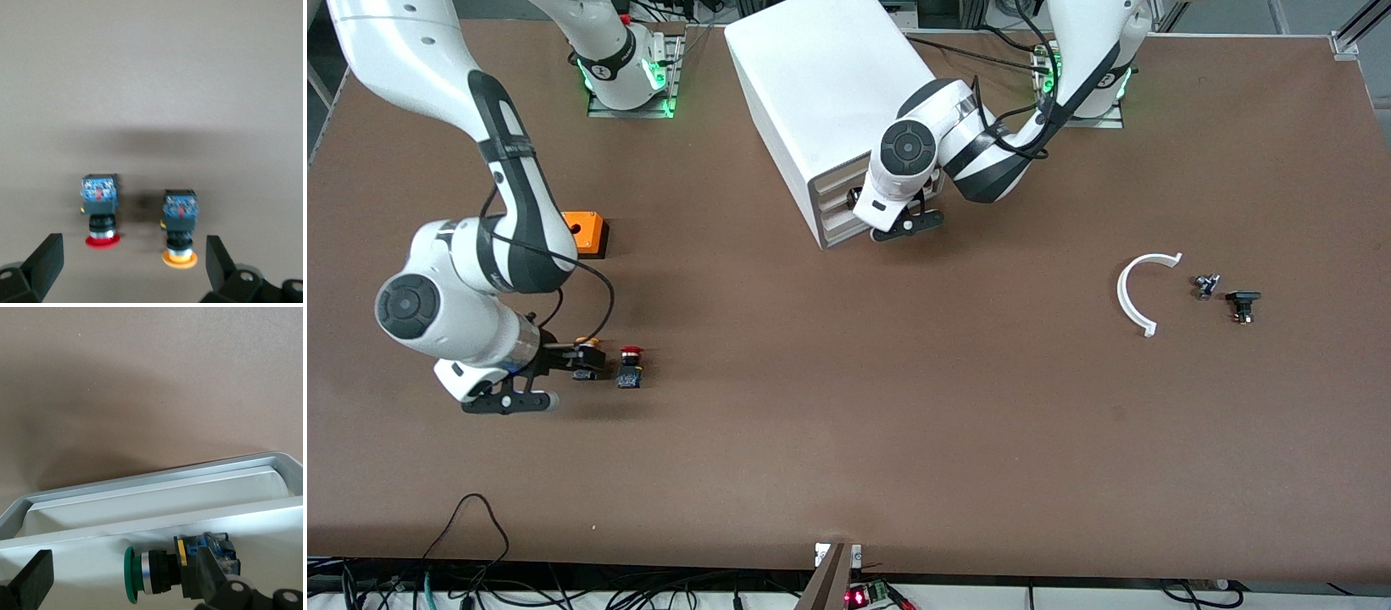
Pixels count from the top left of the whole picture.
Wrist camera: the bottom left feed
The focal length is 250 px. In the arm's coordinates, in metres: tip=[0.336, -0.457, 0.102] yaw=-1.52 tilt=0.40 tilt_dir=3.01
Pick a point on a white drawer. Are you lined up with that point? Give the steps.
White drawer: at (127, 525)
Spot straight below the gripper: (129, 534)
Gap right in the image ≈ -0.003 m
Gap up in the image ≈ 0.003 m
Image right, in the arm's axes = (cos(yaw), sin(yaw)) = (cos(-1.52), sin(-1.52)) = (0.051, -0.999)
Image up, in the arm's axes = (-sin(yaw), cos(yaw)) = (0.999, 0.051)
Move = gap right × image right + gap up × image up = -0.003 × (0.051, -0.999) + 0.003 × (0.999, 0.051) = (0.003, 0.003) m
Goal = tip + move = (0.336, -0.457) + (0.003, 0.003) = (0.339, -0.454) m
Length of the move = √(0.003² + 0.003²) = 0.004 m
Lined up (within 0.02 m)? 0.004 < 0.02, so yes
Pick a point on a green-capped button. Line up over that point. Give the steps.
Green-capped button: at (156, 572)
Spot straight below the gripper: (129, 534)
Gap right in the image ≈ 0.020 m
Gap up in the image ≈ -0.008 m
Image right, in the arm's axes = (cos(yaw), sin(yaw)) = (cos(-1.52), sin(-1.52)) = (0.051, -0.999)
Image up, in the arm's axes = (-sin(yaw), cos(yaw)) = (0.999, 0.051)
Move = gap right × image right + gap up × image up = 0.020 × (0.051, -0.999) + (-0.008) × (0.999, 0.051) = (-0.007, -0.020) m
Goal = tip + move = (0.336, -0.457) + (-0.007, -0.020) = (0.329, -0.477) m
Length of the move = √((-0.007)² + (-0.020)²) = 0.021 m
Lined up before the move (within 0.02 m)? 0.021 ≥ 0.02, so no
